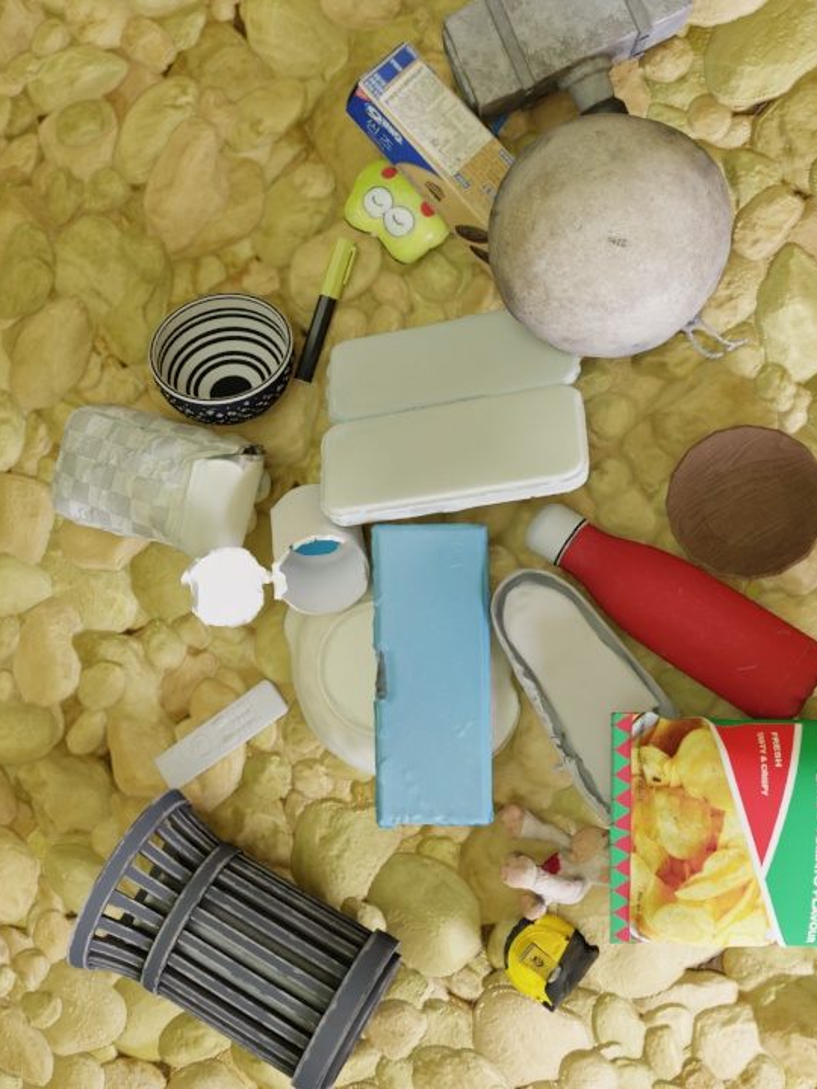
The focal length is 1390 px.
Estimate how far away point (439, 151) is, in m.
1.05
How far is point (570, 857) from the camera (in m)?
1.03
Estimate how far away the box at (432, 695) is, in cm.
107.1
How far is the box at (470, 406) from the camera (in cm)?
108.2
